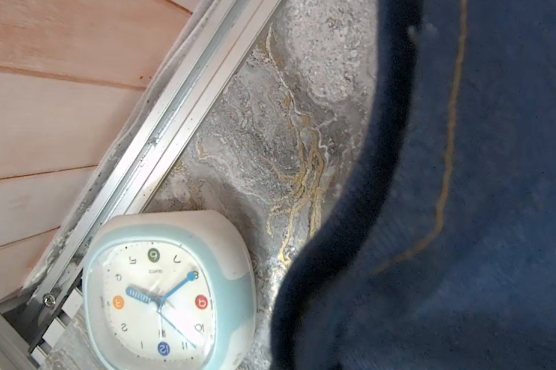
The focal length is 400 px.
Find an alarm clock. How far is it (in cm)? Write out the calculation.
Pixel: (168, 280)
Endpoints: (85, 305), (255, 297)
Apparent size = √((255 - 85)² + (305 - 297)²) = 170 px
Physical size ≈ 10.2 cm
Distance from the camera = focal length × physical size / apparent size = 400 × 10.2 / 170 = 24.0 cm
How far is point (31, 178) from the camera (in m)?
0.269
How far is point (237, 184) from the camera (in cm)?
24.8
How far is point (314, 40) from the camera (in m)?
0.232
